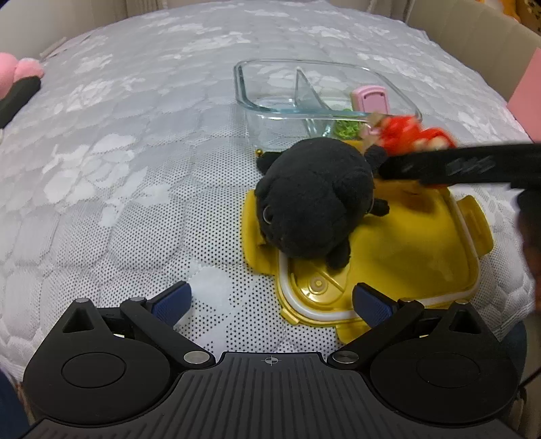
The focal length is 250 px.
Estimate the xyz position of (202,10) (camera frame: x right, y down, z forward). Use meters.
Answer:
(-0.279, -0.861, 0.726)

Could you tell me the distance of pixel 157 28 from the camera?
1.927 feet

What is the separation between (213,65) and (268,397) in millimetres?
459

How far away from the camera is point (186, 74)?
0.350m

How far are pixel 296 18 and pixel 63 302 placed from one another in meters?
0.918

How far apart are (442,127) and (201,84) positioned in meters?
0.375

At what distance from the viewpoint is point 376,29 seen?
648 millimetres

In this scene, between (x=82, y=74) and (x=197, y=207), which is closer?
(x=197, y=207)

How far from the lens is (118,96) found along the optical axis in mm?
316

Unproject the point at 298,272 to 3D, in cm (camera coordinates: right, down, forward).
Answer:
(1.9, 3.5, 17.3)

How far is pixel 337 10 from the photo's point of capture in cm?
79.0

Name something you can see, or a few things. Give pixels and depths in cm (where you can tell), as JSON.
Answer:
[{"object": "glass dish", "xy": [257, 101]}, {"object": "lace-covered table", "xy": [135, 142]}, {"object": "yellow lid", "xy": [406, 250], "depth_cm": 18.8}, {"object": "black plush toy", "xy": [314, 199], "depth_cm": 13.4}]

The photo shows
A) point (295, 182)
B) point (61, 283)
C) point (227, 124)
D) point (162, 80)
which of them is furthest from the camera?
point (162, 80)

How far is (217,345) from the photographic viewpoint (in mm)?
148

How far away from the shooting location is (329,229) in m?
0.139

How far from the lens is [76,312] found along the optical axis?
7.1 centimetres

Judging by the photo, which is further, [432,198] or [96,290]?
[432,198]

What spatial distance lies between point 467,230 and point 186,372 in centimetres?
25.9
